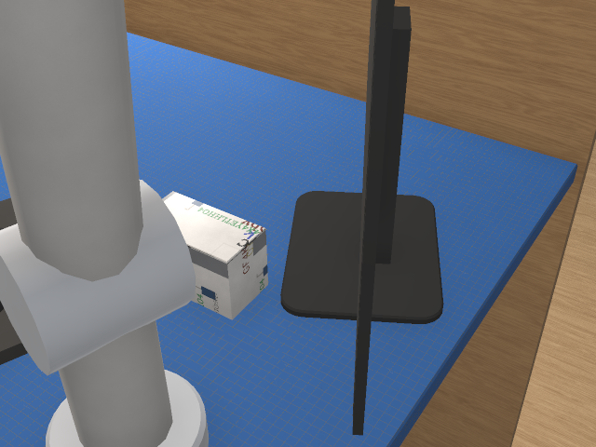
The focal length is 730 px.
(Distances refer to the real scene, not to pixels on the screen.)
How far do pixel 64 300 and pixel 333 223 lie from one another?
45.9cm

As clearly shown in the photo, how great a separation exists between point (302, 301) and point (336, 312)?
3.9 cm

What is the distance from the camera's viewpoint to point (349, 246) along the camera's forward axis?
0.83 metres

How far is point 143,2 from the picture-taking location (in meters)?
1.29

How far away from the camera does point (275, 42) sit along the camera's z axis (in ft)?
3.83

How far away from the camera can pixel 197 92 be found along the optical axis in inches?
45.60

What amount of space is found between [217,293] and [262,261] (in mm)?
59

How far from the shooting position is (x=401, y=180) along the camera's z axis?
0.95m

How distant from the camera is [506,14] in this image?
93.2 centimetres

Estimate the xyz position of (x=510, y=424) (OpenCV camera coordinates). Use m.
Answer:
(0.383, 0.361, 1.314)

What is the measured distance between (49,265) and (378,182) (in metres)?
0.21

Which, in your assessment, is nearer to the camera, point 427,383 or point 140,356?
point 140,356

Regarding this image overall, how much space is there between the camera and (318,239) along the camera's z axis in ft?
2.76

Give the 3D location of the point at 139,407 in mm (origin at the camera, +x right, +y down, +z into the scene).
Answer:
(-119, 138, 548)

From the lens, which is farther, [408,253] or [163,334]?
[408,253]

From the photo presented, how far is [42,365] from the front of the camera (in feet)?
1.59

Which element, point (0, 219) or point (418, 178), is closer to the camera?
point (0, 219)
